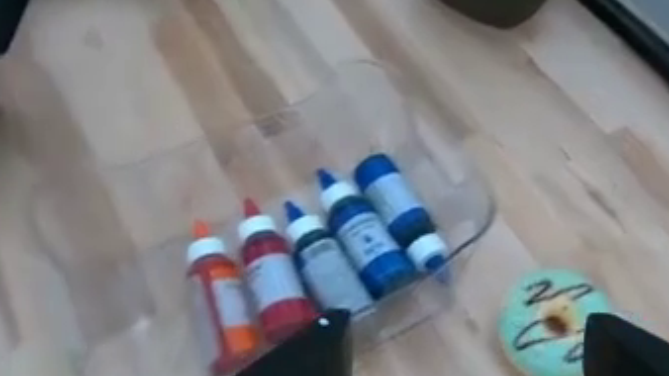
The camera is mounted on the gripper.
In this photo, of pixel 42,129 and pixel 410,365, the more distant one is pixel 42,129.
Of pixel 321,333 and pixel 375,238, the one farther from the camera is pixel 375,238.
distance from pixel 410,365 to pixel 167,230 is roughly 22 centimetres
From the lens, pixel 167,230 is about 52 centimetres away.
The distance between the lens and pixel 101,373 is 45 centimetres.
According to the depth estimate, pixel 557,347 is 41 centimetres from the camera.
